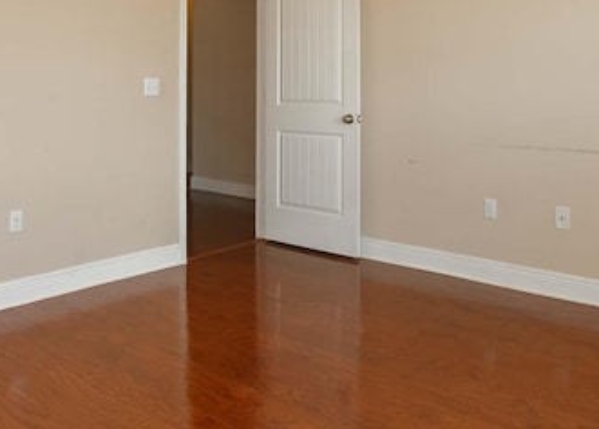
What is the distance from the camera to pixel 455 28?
4072 millimetres

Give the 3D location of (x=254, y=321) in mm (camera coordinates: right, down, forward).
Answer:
(-235, 531, 3351)

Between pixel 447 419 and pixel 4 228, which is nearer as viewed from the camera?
pixel 447 419

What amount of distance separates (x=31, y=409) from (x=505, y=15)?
324cm

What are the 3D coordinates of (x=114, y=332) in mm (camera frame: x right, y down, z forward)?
(-893, 562, 3156)

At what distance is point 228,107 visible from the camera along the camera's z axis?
7020mm

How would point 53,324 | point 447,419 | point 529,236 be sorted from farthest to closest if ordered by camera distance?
1. point 529,236
2. point 53,324
3. point 447,419

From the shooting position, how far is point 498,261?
13.4 feet

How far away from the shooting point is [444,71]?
4.16 metres

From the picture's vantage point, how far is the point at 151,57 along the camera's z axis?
4.04 m

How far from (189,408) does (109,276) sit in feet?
5.67

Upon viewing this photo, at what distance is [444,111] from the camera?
419 cm

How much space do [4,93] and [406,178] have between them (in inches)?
101

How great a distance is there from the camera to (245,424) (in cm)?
234

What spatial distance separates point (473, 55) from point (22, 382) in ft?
10.1

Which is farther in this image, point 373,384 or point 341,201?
point 341,201

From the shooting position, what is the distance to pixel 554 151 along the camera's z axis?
12.4 ft

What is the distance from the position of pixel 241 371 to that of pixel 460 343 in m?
1.06

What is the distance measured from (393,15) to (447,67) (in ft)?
1.80

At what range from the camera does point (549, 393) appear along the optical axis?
8.76ft

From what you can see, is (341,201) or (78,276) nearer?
(78,276)

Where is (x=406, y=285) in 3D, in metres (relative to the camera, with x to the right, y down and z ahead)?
(0.63, 0.41, 4.05)

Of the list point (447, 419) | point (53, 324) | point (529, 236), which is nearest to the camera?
point (447, 419)
